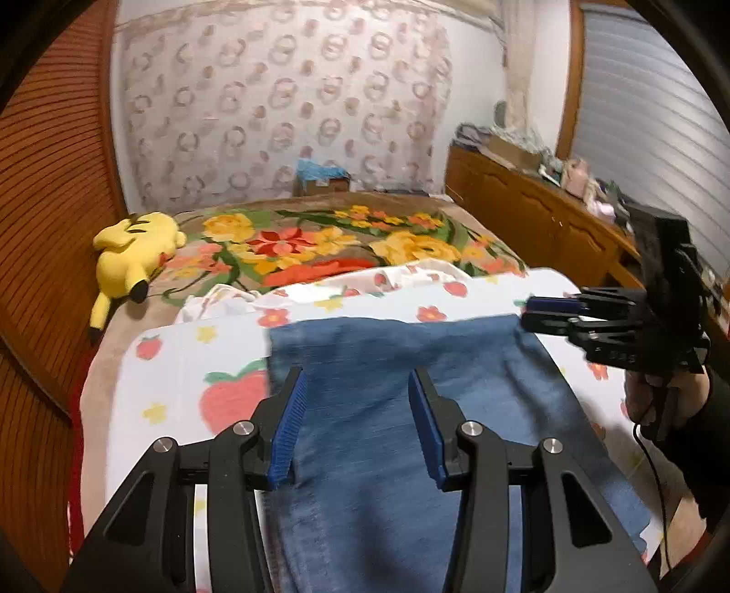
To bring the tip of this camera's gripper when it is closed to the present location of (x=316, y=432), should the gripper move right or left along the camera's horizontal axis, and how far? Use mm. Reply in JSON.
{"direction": "left", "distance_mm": 26}

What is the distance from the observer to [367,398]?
0.598ft

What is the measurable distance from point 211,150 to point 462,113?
1739mm

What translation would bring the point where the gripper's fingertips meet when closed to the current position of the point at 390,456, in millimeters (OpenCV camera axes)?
(20, 55, 24)

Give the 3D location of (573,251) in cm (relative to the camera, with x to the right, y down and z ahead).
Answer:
(108.3, -28.4, 111.3)

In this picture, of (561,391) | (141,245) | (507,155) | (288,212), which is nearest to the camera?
(561,391)

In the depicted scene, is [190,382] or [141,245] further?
[141,245]

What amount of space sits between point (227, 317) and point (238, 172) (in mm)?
1616

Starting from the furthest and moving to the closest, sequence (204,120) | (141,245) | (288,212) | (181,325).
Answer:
(204,120) > (288,212) > (141,245) > (181,325)

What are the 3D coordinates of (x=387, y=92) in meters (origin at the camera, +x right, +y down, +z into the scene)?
(0.186, -1.390, 1.439)

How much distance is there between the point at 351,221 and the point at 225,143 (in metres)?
1.07

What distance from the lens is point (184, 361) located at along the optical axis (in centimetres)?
22.5

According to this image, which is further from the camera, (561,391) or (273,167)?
(273,167)

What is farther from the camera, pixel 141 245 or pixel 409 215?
pixel 409 215

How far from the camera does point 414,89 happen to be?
1.44 meters

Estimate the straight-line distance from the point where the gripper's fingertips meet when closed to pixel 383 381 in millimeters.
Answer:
63

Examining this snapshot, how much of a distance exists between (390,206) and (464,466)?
4.008 feet

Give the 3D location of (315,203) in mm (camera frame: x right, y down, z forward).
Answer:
(-181, -442, 1136)

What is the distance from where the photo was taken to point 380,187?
6.071 ft

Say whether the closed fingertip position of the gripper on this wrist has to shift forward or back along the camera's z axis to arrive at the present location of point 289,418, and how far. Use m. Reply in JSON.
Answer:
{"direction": "back", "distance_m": 0.045}

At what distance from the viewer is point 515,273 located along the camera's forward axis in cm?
38.6

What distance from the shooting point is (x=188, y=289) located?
0.60 metres

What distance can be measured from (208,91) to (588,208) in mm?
2160

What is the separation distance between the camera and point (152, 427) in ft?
0.56

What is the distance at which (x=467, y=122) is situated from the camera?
1665 millimetres

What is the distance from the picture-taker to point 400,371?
7.64 inches

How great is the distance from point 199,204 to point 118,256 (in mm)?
1207
